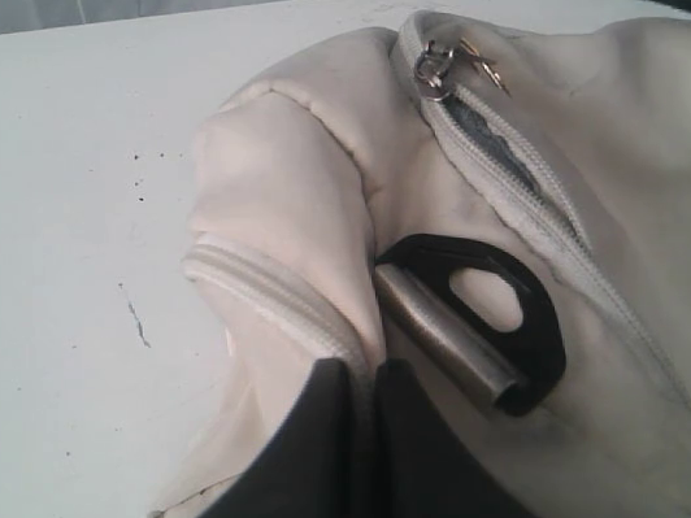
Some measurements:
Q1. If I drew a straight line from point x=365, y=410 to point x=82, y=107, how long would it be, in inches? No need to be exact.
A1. Straight line: 14 in.

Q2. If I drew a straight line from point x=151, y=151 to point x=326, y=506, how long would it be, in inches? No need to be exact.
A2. Straight line: 14 in.

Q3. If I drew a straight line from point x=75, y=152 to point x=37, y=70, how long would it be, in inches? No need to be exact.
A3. Straight line: 3 in.

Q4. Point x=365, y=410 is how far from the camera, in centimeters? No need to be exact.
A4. I'd say 11 cm.

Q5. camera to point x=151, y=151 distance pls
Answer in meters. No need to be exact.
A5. Its depth is about 0.39 m.

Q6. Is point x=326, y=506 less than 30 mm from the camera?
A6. no

